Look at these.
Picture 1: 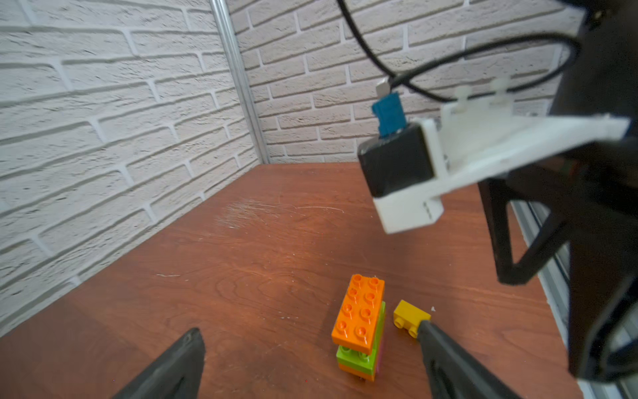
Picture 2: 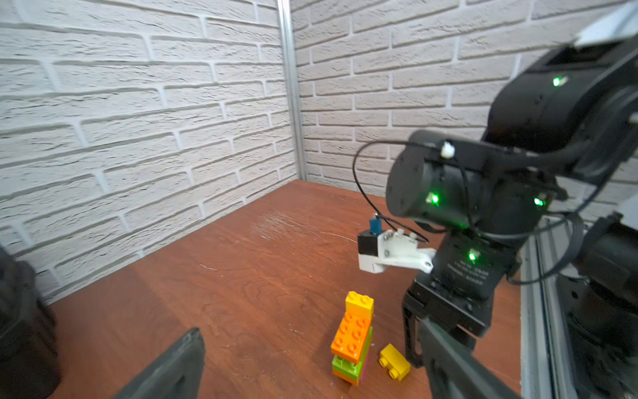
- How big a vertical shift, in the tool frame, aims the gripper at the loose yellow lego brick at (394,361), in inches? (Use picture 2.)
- Should be 7.9 inches down.
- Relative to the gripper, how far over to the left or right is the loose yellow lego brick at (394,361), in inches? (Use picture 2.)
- 4.0 inches right to line up with the loose yellow lego brick at (394,361).
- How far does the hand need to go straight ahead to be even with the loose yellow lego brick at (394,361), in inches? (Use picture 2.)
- Roughly 4.1 inches ahead of the tips.
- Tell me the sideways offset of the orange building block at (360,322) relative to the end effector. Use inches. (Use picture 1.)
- Close to 1.5 inches right.
